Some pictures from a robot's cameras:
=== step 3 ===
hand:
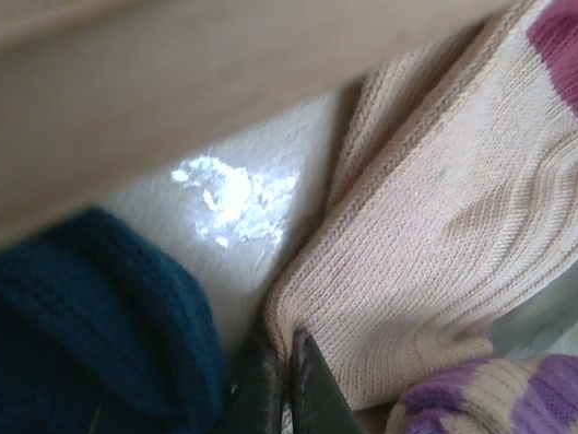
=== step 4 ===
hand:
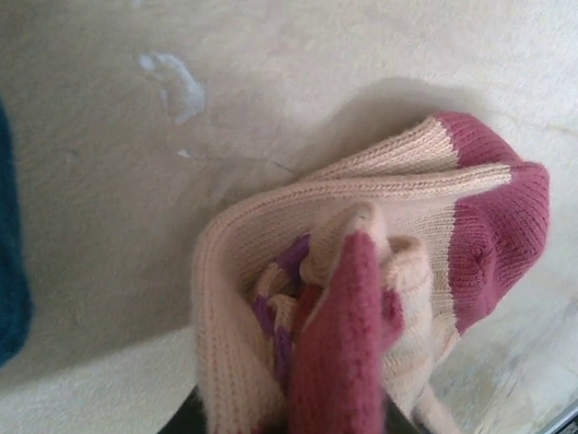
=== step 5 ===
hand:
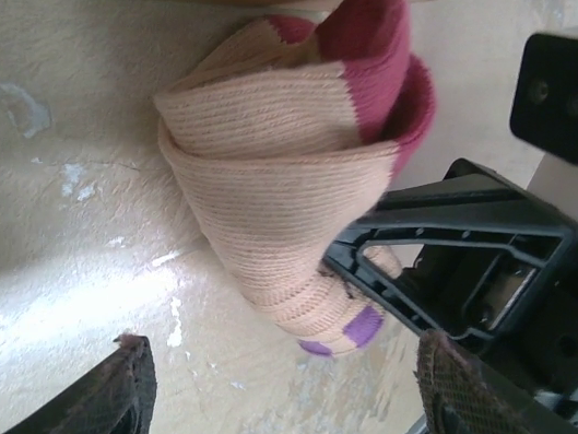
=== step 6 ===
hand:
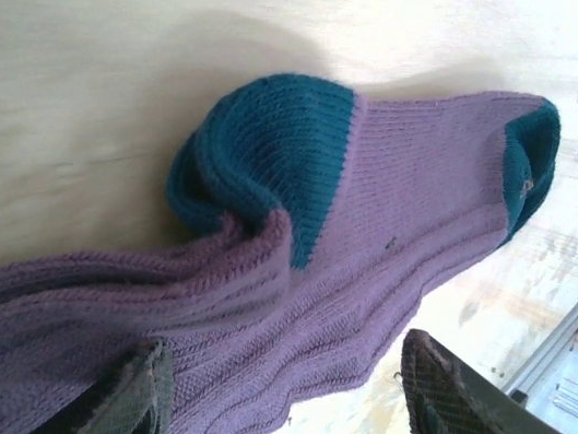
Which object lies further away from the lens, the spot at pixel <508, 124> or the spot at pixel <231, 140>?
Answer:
Between the spot at pixel <231, 140> and the spot at pixel <508, 124>, the one that lies farther from the camera is the spot at pixel <508, 124>.
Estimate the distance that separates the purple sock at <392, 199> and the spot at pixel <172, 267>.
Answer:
From the purple sock at <392, 199> to the spot at pixel <172, 267> it is 82 mm.
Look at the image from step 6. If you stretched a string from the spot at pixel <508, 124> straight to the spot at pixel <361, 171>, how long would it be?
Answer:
The spot at pixel <508, 124> and the spot at pixel <361, 171> are 84 mm apart.
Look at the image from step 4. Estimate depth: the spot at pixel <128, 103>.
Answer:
The z-distance from the camera to the spot at pixel <128, 103> is 76 mm.
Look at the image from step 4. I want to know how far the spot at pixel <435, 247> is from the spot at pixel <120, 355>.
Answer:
The vector from the spot at pixel <435, 247> to the spot at pixel <120, 355> has a length of 89 mm.
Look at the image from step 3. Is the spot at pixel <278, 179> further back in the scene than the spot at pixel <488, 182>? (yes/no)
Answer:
no
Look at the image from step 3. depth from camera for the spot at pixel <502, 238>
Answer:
In camera coordinates, the spot at pixel <502, 238> has a depth of 128 mm.
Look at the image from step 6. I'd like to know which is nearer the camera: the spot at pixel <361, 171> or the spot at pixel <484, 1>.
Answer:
In the comparison between the spot at pixel <361, 171> and the spot at pixel <484, 1>, the closer to the camera is the spot at pixel <361, 171>.
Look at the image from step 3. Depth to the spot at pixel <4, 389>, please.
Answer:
Measured from the camera, the spot at pixel <4, 389> is 69 mm away.
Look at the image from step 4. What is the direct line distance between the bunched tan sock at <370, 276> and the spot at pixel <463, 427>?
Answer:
Measured point to point, the bunched tan sock at <370, 276> and the spot at pixel <463, 427> are 207 mm apart.
